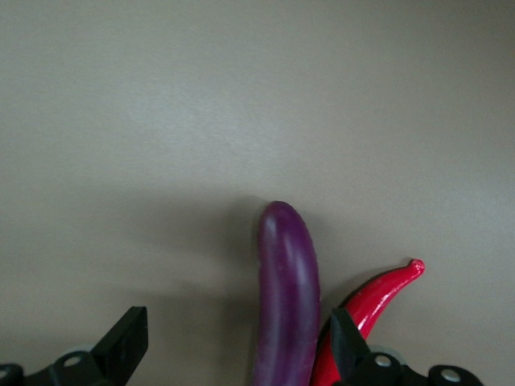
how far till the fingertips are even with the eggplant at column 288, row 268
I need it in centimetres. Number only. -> 3.2
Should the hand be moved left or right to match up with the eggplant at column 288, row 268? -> right
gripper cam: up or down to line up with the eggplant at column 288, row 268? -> up
